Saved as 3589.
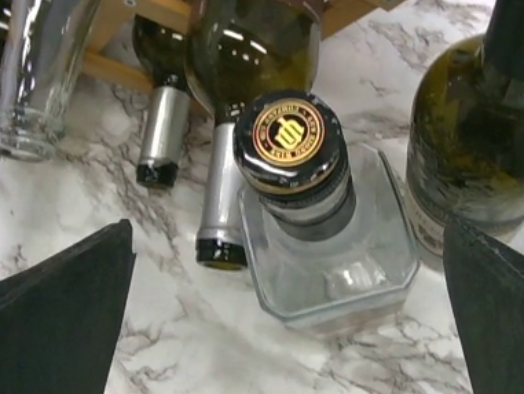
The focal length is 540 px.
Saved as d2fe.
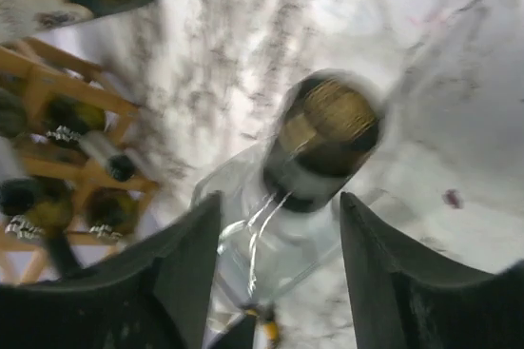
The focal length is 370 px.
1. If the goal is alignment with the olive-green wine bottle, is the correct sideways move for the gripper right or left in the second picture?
Left.
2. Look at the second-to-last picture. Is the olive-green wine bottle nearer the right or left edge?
Right.
